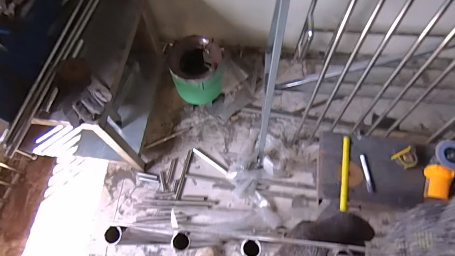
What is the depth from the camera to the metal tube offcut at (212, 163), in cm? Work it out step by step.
Edges: (193, 148), (227, 172)
Actual span across the view: about 20.7 cm
Apparent span = sqrt((227 - 193)^2 + (172 - 148)^2) = 42 px
Focal length: about 280 px
Distance = focal length * actual span / apparent span = 280 * 20.7 / 42 = 138.0 cm
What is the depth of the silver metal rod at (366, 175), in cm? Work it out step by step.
Edges: (362, 153), (371, 193)
Actual span across the view: about 13.6 cm
Apparent span = sqrt((371 - 362)^2 + (193 - 153)^2) = 41 px
Distance = focal length * actual span / apparent span = 280 * 13.6 / 41 = 92.9 cm
